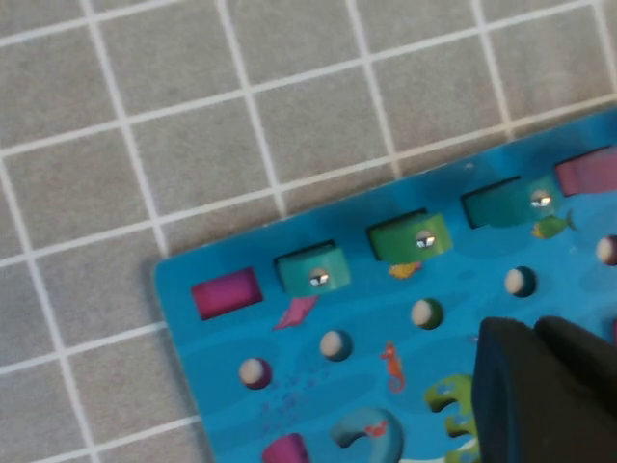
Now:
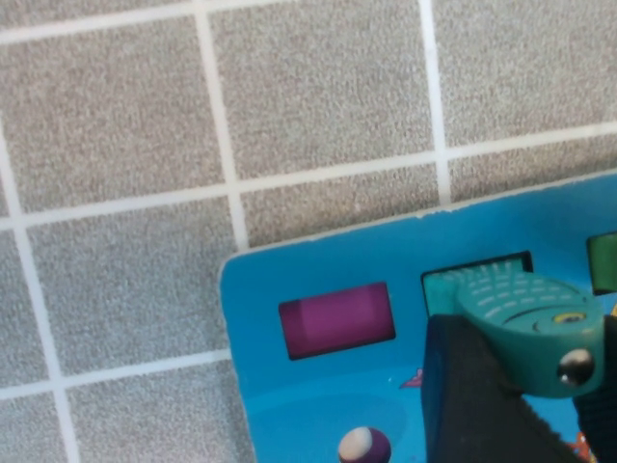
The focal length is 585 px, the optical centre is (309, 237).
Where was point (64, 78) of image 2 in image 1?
[49, 170]
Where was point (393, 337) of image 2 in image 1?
[262, 299]
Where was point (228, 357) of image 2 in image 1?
[165, 326]
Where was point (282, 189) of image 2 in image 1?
[185, 219]
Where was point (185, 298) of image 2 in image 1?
[134, 292]
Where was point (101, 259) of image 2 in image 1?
[81, 273]
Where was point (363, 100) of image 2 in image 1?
[227, 162]
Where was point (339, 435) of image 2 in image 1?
[238, 365]
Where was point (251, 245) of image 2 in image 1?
[170, 255]
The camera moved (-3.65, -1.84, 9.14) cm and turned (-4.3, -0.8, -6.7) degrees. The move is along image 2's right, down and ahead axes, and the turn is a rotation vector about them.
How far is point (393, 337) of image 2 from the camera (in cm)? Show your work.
In image 1: (262, 299)
Lens distortion: small
Corrected for the turn = (262, 299) rotated by (4.3, 0.8, 6.7) degrees = (266, 250)
Shift in x = 266 - 393 = -127 px
Pixels from centre = 266 - 309 = -43 px
Depth = (focal length · move right - pixels from centre · move ahead) / shift = (585 · (-3.65) - (-43) · 9.14) / (-127) = (-2135.25 - (-393.02)) / (-127) = -1742.23 / (-127) = 13.7 cm
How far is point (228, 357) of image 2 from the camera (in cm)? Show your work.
In image 1: (165, 326)
Lens distortion: small
Corrected for the turn = (165, 326) rotated by (4.3, 0.8, 6.7) degrees = (168, 265)
Shift in y = 265 - 357 = -92 px
Pixels from centre = 265 - 237 = 28 px
Depth = (focal length · move down - pixels from centre · move ahead) / shift = (585 · (-1.84) - 28 · 9.14) / (-92) = (-1076.4 - 255.92) / (-92) = -1332.32 / (-92) = 14.5 cm
